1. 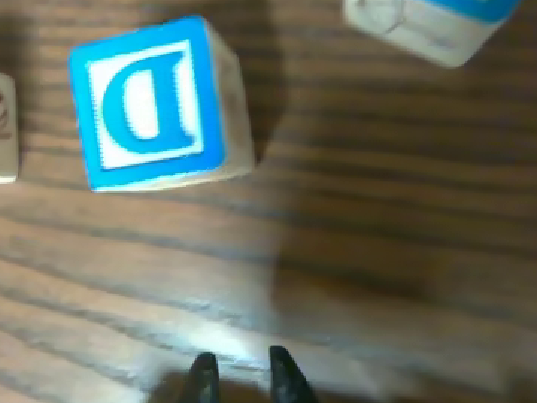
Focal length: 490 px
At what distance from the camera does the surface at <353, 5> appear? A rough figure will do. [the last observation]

11 cm

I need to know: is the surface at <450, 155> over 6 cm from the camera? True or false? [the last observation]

true

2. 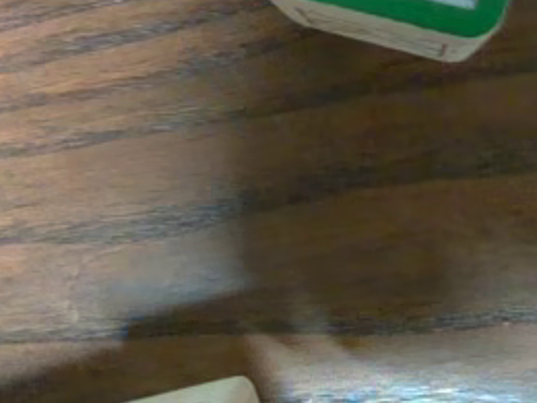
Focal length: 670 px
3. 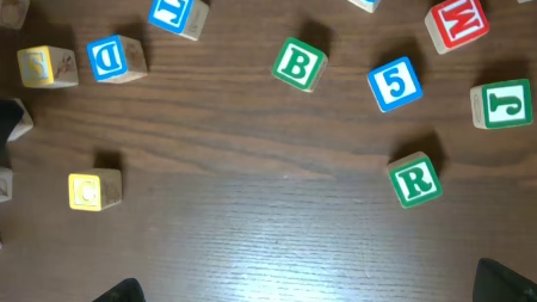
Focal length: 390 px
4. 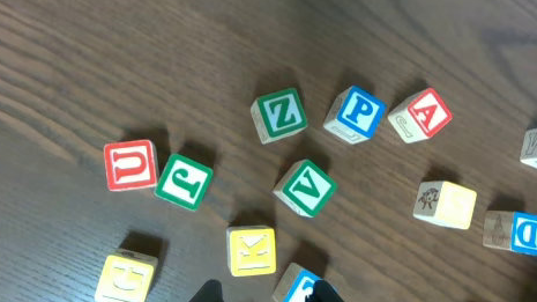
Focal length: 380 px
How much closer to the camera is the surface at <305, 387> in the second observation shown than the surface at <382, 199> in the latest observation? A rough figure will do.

19 cm

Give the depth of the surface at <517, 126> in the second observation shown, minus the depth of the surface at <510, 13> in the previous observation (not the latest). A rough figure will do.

-16 cm

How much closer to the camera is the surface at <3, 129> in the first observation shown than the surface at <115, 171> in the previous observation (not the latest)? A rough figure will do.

23 cm

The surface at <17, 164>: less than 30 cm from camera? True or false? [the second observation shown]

true

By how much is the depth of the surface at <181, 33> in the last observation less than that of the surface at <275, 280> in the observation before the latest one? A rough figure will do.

5 cm

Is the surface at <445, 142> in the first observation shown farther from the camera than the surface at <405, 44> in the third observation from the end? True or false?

true

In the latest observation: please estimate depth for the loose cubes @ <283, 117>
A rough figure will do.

26 cm

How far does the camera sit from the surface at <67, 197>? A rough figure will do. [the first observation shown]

13 cm

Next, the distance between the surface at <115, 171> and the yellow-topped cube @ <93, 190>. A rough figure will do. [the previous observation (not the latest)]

3 cm

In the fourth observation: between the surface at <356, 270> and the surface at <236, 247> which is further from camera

the surface at <356, 270>

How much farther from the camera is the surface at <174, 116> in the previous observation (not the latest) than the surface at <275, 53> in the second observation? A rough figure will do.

23 cm

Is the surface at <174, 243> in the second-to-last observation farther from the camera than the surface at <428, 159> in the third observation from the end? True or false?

true

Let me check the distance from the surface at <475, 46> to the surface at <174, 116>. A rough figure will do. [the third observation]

25 cm

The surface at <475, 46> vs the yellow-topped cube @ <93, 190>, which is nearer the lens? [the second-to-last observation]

the surface at <475, 46>

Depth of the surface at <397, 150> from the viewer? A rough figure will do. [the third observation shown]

30 cm

